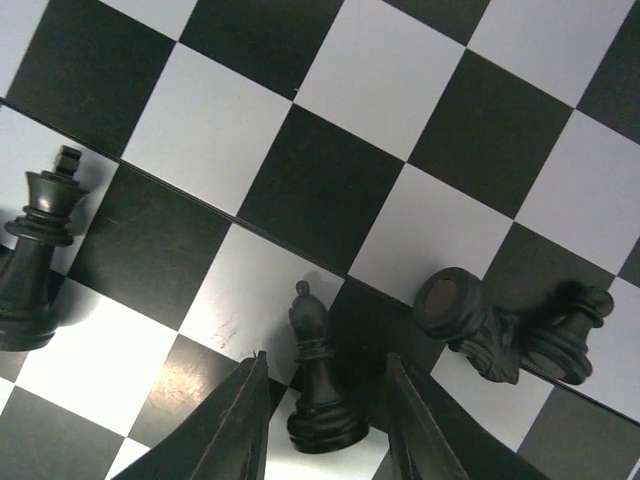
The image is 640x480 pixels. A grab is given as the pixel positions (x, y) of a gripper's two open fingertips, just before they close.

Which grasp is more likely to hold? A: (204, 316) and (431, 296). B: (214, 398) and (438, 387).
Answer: B

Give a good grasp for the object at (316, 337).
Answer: [[244, 390], [405, 376]]

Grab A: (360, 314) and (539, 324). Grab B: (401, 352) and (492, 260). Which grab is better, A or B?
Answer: B

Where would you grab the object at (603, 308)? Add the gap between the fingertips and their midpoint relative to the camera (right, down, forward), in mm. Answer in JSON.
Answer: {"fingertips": [[374, 235], [622, 391]], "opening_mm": 76, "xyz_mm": [46, 18, 97]}

